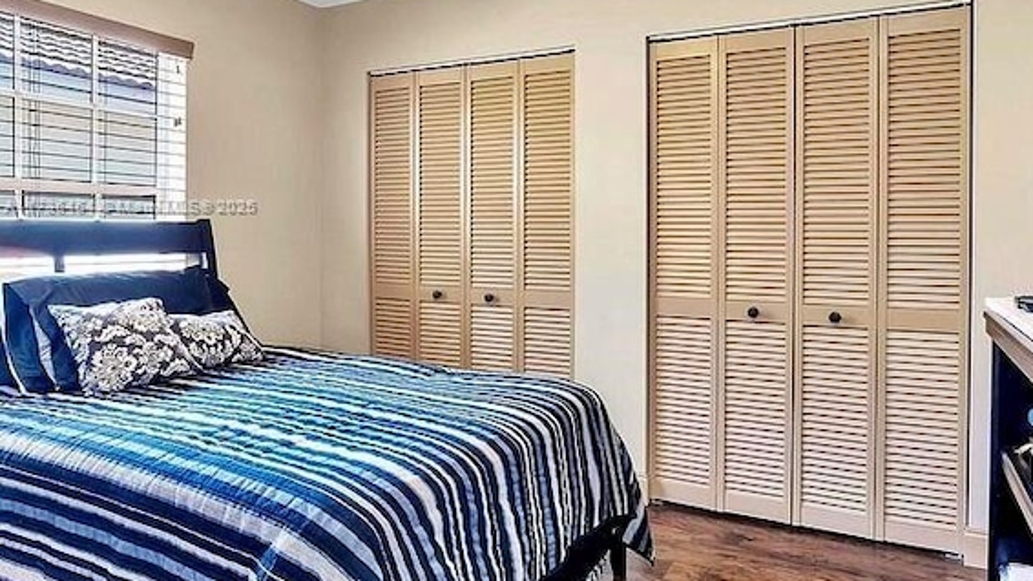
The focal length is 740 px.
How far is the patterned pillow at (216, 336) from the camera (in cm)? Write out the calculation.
Opposite edges: (169, 315), (262, 357)
True size ≈ 38.2 cm
Size in the image = √((262 - 169)² + (357 - 315)²) = 102 px
Distance = focal length × true size / size in the image = 740 × 38.2 / 102 = 277.1 cm
